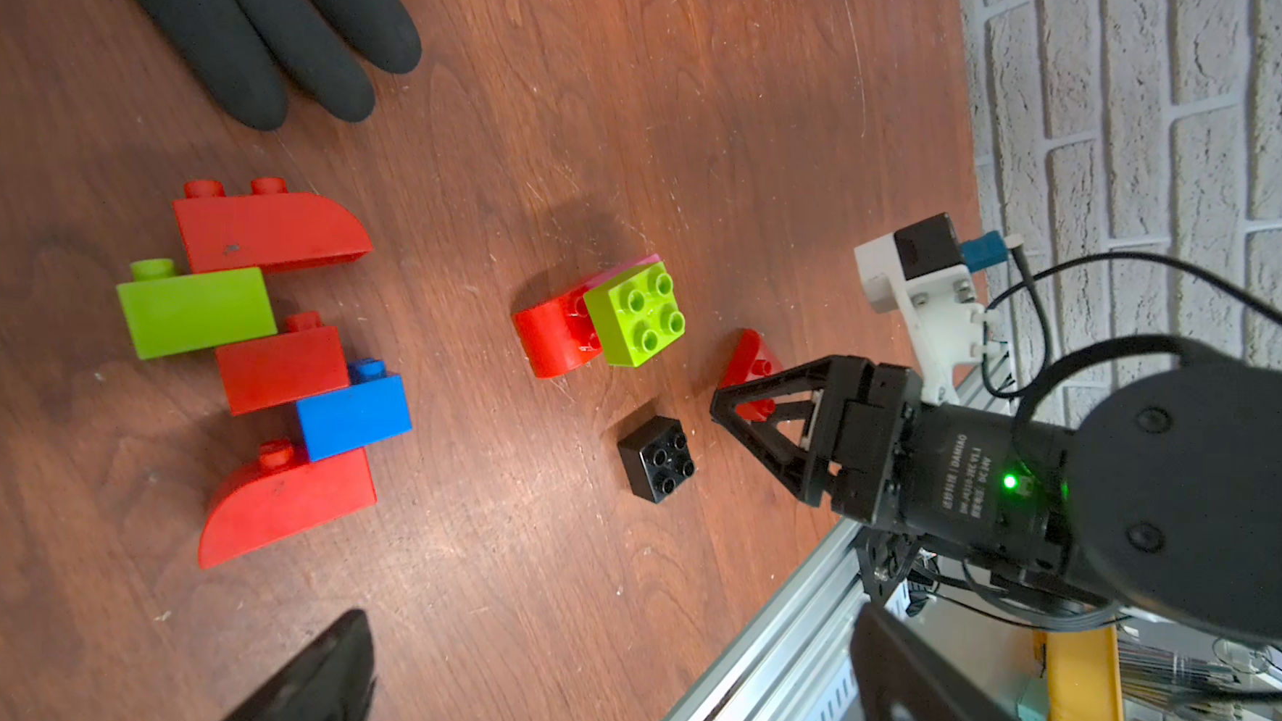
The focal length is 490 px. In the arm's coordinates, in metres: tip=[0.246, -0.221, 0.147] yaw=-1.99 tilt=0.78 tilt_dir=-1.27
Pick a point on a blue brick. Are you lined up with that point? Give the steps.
Blue brick: at (349, 417)
Spot straight below the gripper: (424, 474)
Gap right in the image ~ -0.032 m
Gap up in the image ~ 0.028 m
Image right, in the arm's axes = (cos(yaw), sin(yaw)) = (cos(-1.99), sin(-1.99)) = (-0.407, -0.913)
Image up, in the arm's axes = (-sin(yaw), cos(yaw)) = (0.913, -0.407)
Move = gap right * image right + gap up * image up = -0.032 * (-0.407, -0.913) + 0.028 * (0.913, -0.407) = (0.039, 0.018) m
New position = tip + move = (0.246, -0.221) + (0.039, 0.018) = (0.285, -0.203) m
Distance to move = sqrt(0.039**2 + 0.018**2) = 0.043 m
Lined up (within 0.02 m)? 0.043 >= 0.02, so no
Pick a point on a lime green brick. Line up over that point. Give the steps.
Lime green brick: at (185, 311)
Spot straight below the gripper: (424, 474)
Gap right in the image ~ -0.073 m
Gap up in the image ~ 0.058 m
Image right, in the arm's axes = (cos(yaw), sin(yaw)) = (cos(-1.99), sin(-1.99)) = (-0.407, -0.913)
Image up, in the arm's axes = (-sin(yaw), cos(yaw)) = (0.913, -0.407)
Move = gap right * image right + gap up * image up = -0.073 * (-0.407, -0.913) + 0.058 * (0.913, -0.407) = (0.083, 0.043) m
New position = tip + move = (0.246, -0.221) + (0.083, 0.043) = (0.329, -0.178) m
Distance to move = sqrt(0.083**2 + 0.043**2) = 0.093 m
Lined up to begin with (within 0.02 m)? 0.093 >= 0.02, so no
